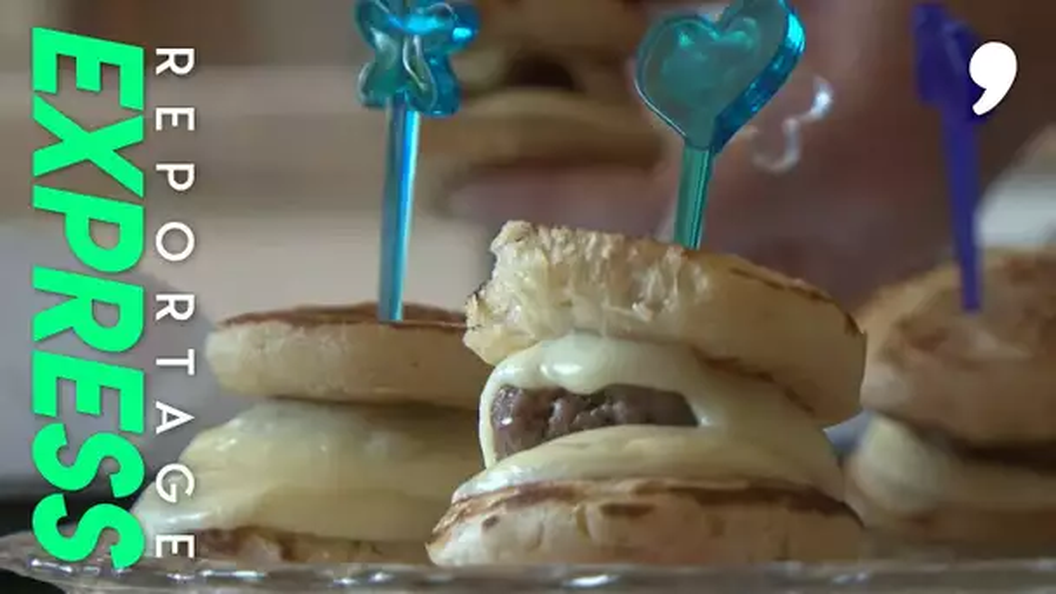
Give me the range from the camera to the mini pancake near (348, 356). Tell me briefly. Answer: Estimated at 0.303 metres.
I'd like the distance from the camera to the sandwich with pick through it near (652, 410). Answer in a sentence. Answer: The camera is 0.264 metres from the sandwich with pick through it near (652, 410).
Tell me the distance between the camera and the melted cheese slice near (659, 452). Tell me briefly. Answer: I'd say 0.252 metres.
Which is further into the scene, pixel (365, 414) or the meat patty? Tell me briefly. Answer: It's pixel (365, 414).
